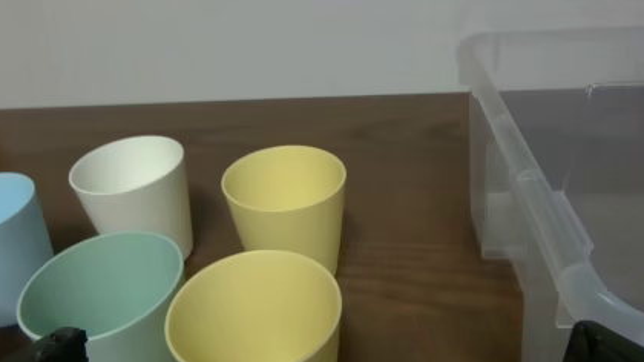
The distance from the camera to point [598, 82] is 33.7 centimetres.
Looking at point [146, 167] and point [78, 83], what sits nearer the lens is point [146, 167].
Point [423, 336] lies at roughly 29.9 centimetres from the camera.
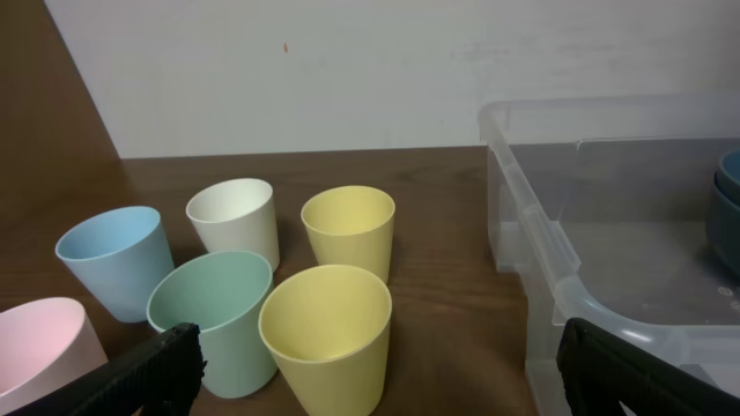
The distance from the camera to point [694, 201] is 35.9 centimetres.
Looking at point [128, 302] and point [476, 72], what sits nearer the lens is point [128, 302].
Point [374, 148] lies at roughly 60.3 centimetres from the camera.
